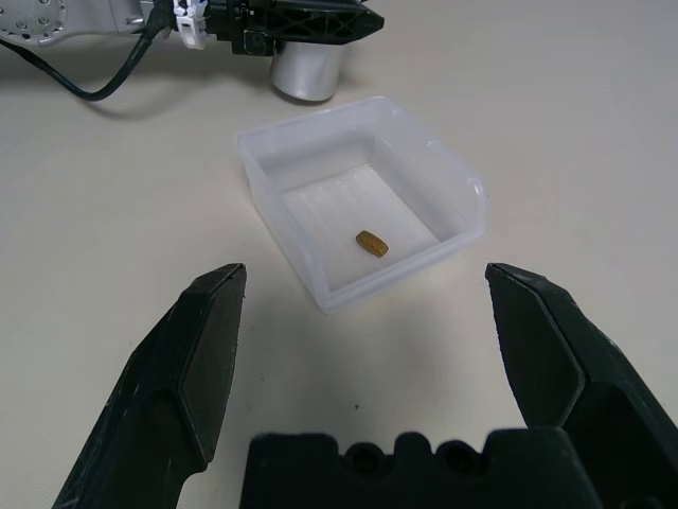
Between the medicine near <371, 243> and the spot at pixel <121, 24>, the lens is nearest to the medicine near <371, 243>.
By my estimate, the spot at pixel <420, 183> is twenty-six centimetres from the camera.
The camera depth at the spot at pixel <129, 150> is twenty-eight centimetres.
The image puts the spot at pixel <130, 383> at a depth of seven centimetres.
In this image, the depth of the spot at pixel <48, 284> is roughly twenty-one centimetres.
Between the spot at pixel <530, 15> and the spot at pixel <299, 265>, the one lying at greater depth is the spot at pixel <530, 15>.
